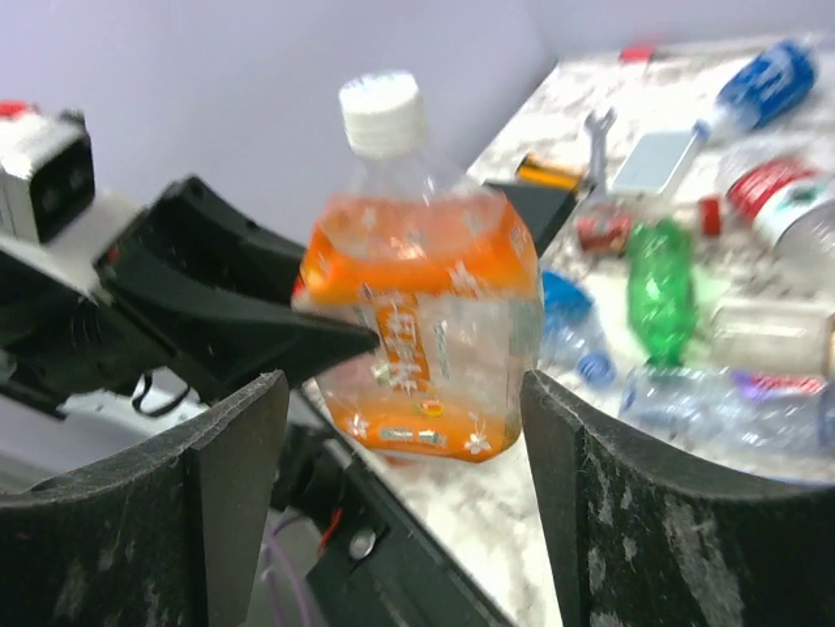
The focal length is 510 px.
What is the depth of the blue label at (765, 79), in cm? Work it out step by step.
Actual span ≈ 6.4 cm
Endpoints: (751, 63), (789, 108)
Apparent span = √((789 - 751)² + (108 - 63)²) = 59 px
Distance = focal length · actual span / apparent span = 510 · 6.4 / 59 = 55.3 cm
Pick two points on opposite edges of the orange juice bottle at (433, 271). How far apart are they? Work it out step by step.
Actual span ≈ 10.1 cm
Endpoints: (310, 245), (540, 295)
Apparent span = √((540 - 310)² + (295 - 245)²) = 235 px
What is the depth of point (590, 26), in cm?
82.7
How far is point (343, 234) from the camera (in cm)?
20.6
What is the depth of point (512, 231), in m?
0.200
